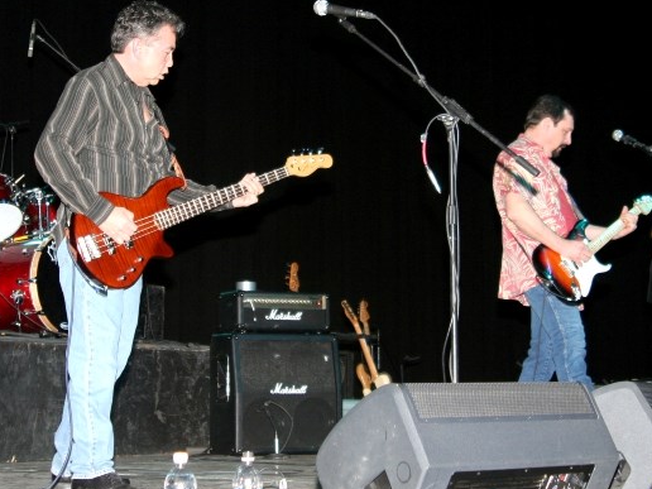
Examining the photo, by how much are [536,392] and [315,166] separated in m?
1.80

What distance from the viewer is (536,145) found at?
4.71 metres

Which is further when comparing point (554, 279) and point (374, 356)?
point (374, 356)

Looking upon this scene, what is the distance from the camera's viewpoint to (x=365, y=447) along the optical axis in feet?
8.31

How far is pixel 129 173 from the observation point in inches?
134

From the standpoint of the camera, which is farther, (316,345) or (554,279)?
(316,345)

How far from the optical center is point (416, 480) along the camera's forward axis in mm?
2343

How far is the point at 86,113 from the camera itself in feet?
10.8

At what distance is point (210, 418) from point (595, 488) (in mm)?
2800

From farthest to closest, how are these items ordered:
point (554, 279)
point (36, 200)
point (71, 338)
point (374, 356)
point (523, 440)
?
point (374, 356)
point (36, 200)
point (554, 279)
point (71, 338)
point (523, 440)

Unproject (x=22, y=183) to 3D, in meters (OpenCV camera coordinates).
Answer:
(-2.08, -0.42, 6.68)

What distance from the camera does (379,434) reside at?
2494 mm

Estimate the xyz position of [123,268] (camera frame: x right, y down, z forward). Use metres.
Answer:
(-0.68, 0.08, 3.29)

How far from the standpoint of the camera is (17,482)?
3.79m

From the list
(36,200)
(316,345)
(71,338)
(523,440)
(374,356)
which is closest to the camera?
(523,440)

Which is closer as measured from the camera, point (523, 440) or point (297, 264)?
point (523, 440)

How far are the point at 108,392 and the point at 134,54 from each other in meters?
1.17

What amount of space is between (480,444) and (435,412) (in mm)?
144

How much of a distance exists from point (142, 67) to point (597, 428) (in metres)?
1.92

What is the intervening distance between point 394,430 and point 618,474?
3.54 ft

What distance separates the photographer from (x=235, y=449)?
4937 millimetres

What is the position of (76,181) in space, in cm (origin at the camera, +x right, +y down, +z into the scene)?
(-82, -21, 320)

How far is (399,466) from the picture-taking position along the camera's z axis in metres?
2.41
